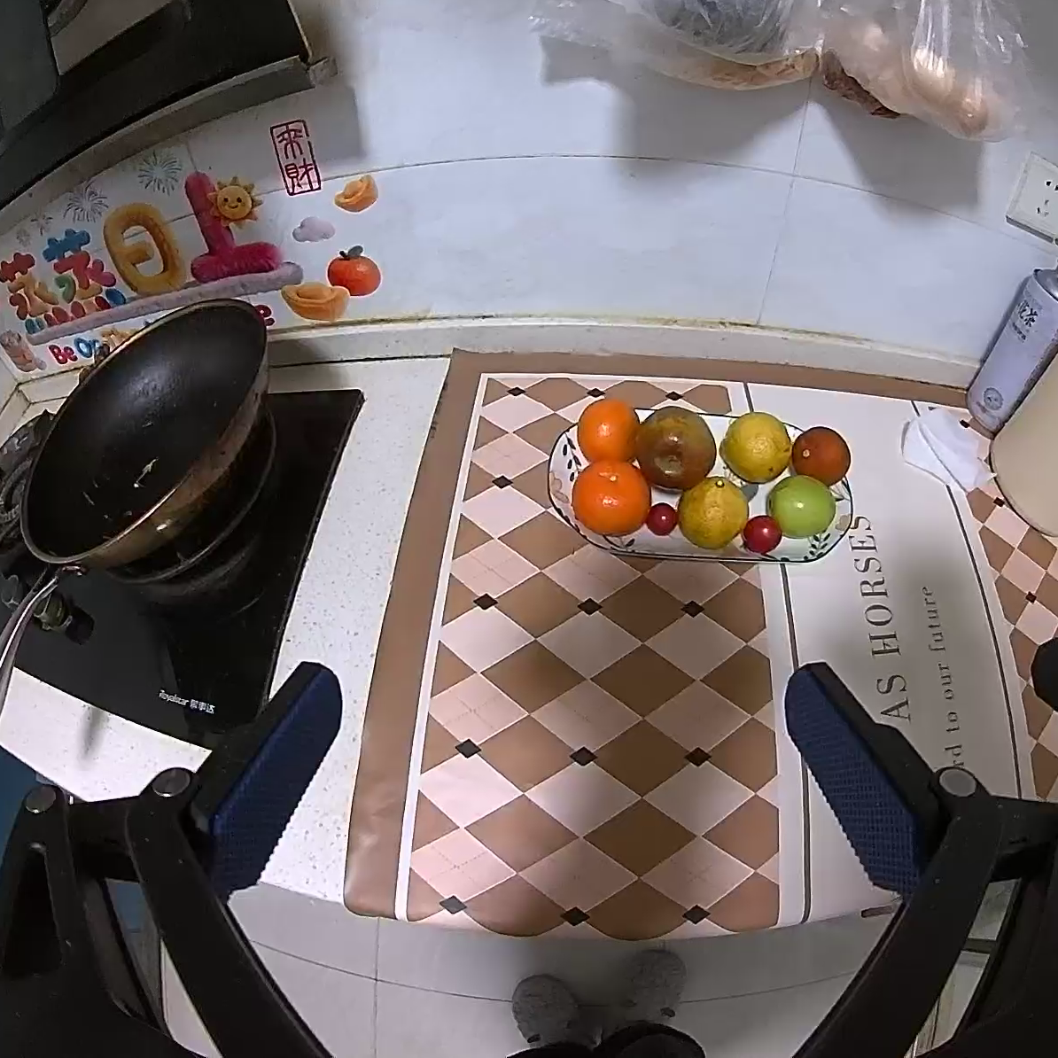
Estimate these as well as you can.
Query: The brown pear: how wide in mm?
Result: 63 mm
Query: Determine the distance from the checkered mat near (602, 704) to the green apple near (801, 504). I need it in mm.
Result: 223 mm
Query: How distant is the oval patterned plate near (822, 545) from the dark red fruit near (820, 454) in mm?
Result: 78 mm
